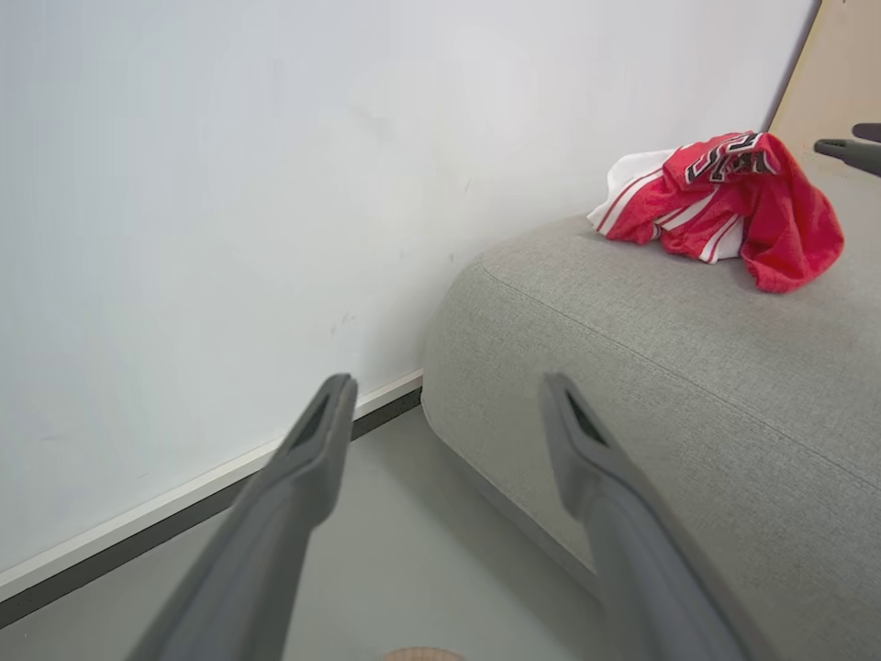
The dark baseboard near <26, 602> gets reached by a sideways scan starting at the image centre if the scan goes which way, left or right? left
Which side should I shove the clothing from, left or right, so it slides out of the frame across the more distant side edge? right
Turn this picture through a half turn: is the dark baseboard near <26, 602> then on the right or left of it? right
